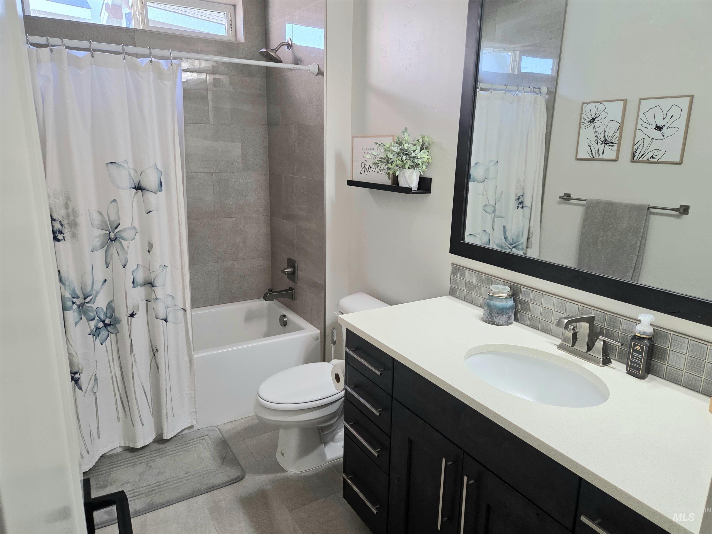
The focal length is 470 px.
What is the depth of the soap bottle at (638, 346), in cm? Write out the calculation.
Opposite edges: (645, 313), (636, 377)
Physical size ≈ 18.2 cm
Apparent size = √((645 − 636)² + (377 − 313)²) = 65 px
Distance = focal length × physical size / apparent size = 470 × 18.2 / 65 = 131.6 cm
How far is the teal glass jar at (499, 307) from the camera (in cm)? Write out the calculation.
Opposite edges: (499, 284), (499, 325)
Physical size ≈ 15.1 cm
Apparent size = 325 − 284 = 41 px
Distance = focal length × physical size / apparent size = 470 × 15.1 / 41 = 173.1 cm
